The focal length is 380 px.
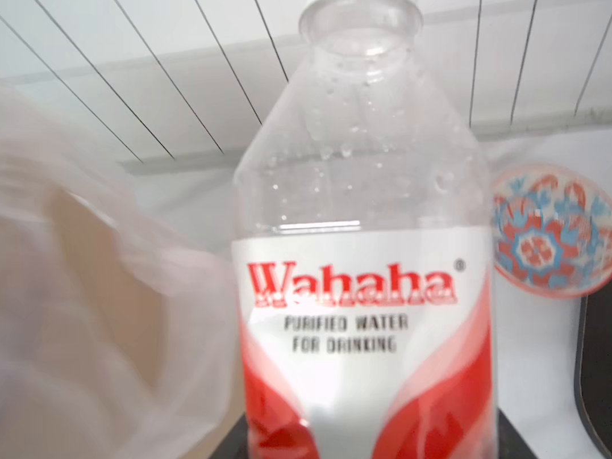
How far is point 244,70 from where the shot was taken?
0.431 meters

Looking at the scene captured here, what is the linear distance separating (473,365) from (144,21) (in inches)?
17.29

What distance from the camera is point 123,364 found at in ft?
0.576

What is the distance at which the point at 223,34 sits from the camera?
0.399m

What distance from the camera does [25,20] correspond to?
0.424 meters

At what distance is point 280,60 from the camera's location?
41.3 cm

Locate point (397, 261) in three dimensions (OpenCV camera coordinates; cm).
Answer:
(1.6, 0.5, 6.3)

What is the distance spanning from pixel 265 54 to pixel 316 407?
15.73 inches

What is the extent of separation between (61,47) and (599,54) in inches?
22.55

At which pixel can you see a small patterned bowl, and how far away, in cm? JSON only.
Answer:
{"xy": [553, 229], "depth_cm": 35.3}

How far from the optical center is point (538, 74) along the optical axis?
387 mm

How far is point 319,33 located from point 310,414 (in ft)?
0.239

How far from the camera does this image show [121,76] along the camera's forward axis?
46.3 centimetres

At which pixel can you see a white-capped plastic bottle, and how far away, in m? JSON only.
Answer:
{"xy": [367, 283], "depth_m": 0.064}

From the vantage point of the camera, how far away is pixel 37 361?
0.147 meters

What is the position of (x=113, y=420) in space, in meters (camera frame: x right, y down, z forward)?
(-0.071, 0.068, 0.166)

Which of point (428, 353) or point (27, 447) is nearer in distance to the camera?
point (428, 353)

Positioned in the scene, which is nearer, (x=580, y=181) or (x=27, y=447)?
(x=27, y=447)

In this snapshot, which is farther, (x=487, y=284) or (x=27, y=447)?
(x=27, y=447)
